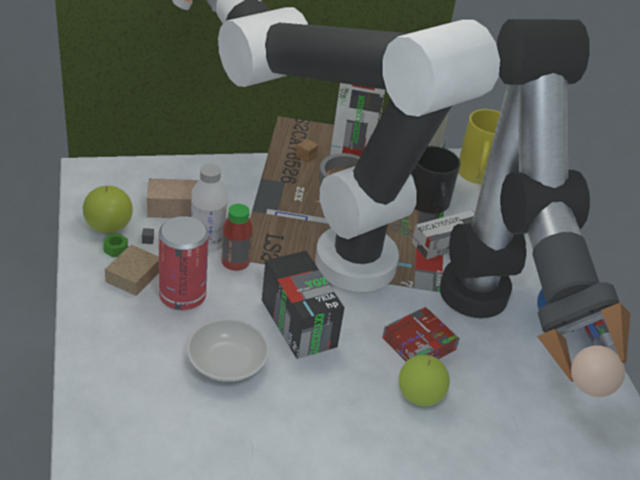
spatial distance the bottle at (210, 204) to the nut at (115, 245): 0.17 meters.
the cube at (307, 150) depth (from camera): 1.54 meters.
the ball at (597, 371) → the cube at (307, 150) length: 0.71 meters.
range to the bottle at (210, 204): 1.30 meters.
